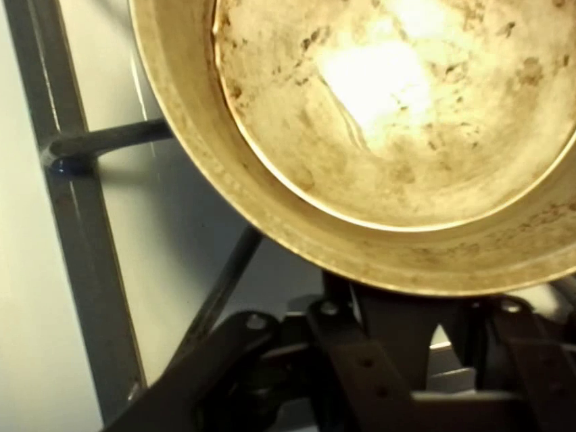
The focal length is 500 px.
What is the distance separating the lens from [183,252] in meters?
0.216

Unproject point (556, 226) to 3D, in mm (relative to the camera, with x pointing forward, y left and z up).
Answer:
(144, -79, -3)

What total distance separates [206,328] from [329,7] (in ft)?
0.398

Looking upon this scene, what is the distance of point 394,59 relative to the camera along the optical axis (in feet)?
0.566

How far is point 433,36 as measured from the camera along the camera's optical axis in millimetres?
172

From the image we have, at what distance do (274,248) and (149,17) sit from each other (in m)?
0.117

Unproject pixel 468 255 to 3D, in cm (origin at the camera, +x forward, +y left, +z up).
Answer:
(14.4, -5.3, -1.2)

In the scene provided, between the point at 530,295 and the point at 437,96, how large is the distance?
0.111 metres

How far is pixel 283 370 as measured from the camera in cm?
11.7

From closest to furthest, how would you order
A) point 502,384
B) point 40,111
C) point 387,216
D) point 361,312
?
1. point 502,384
2. point 361,312
3. point 387,216
4. point 40,111

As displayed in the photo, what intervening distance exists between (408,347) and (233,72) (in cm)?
10.2

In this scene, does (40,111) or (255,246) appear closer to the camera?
(255,246)

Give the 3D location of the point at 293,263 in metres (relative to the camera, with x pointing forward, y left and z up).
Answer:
(0.217, -0.002, -0.021)

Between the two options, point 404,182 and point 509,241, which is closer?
point 509,241

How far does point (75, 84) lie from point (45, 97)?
0.50 inches

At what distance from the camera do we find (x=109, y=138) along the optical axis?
18.5 cm

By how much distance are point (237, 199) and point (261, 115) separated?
0.053 metres

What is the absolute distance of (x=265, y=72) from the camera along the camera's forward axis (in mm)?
167

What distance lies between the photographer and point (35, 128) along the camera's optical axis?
20.5 centimetres

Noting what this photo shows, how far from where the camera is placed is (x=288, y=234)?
0.128 meters

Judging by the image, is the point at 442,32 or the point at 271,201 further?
the point at 442,32

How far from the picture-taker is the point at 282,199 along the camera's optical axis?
150mm

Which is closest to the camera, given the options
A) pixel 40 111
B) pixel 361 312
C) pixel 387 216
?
pixel 361 312
